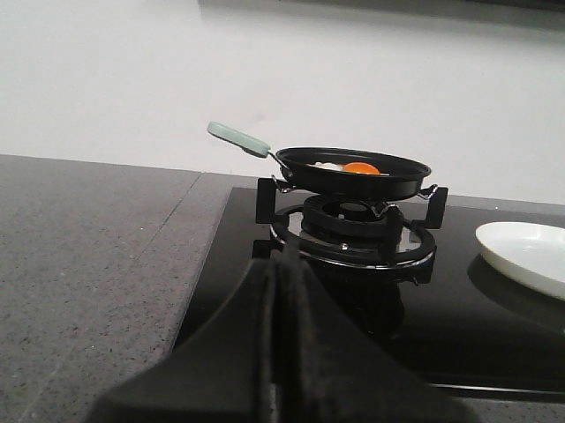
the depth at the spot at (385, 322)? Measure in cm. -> 32.0 cm
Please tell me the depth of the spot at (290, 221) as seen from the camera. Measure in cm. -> 47.6 cm
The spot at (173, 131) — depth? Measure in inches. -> 28.3 in
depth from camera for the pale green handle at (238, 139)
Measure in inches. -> 16.1 in
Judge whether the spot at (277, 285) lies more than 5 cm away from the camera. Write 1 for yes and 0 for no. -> 1
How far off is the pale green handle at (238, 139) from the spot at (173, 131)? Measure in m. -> 0.342 m
